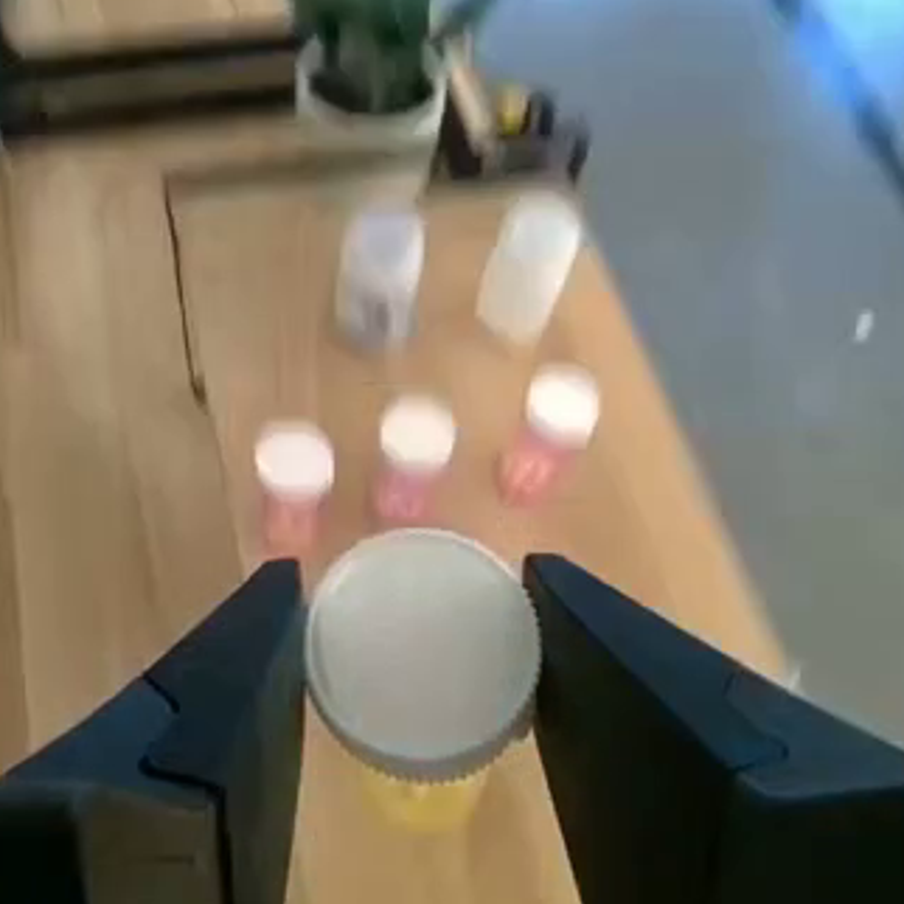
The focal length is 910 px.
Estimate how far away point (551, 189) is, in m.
0.46
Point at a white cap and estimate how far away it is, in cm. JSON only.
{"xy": [419, 635], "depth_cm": 9.6}
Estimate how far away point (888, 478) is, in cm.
155.0
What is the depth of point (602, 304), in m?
0.43
